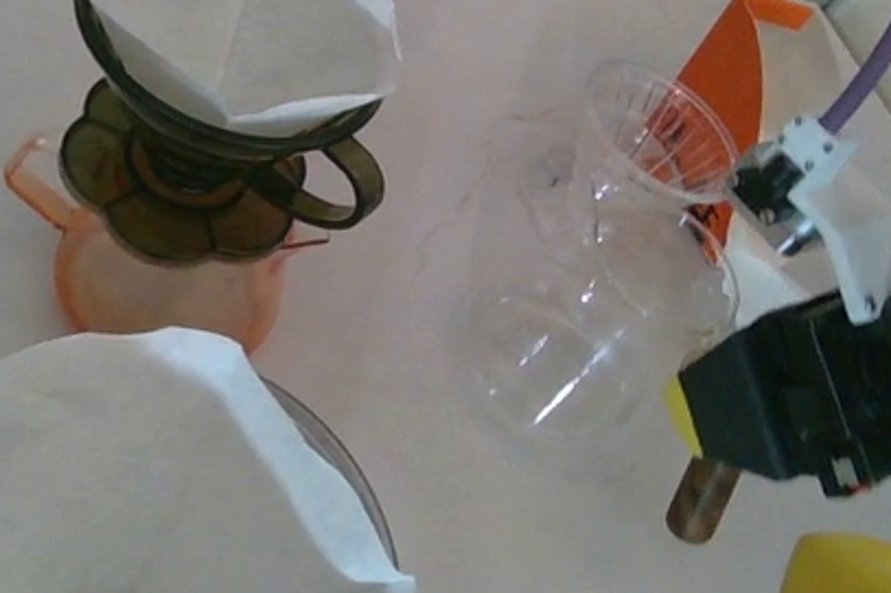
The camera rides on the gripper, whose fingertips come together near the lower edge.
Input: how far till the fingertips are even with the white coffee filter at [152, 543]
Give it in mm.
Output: 80 millimetres.
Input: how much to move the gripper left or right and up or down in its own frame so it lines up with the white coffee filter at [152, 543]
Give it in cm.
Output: 4.5 centimetres left, 7.3 centimetres down.
